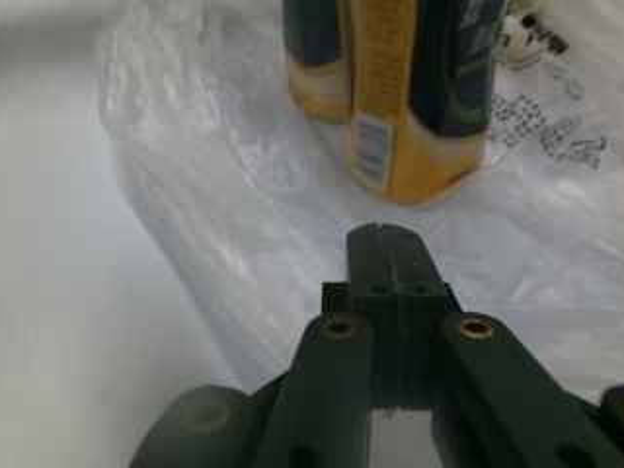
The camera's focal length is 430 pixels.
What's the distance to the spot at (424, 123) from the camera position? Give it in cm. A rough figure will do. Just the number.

14

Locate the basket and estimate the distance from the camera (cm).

not in frame

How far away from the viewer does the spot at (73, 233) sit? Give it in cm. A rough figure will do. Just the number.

20

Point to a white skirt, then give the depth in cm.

not in the image

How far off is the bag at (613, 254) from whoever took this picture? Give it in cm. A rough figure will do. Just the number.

15

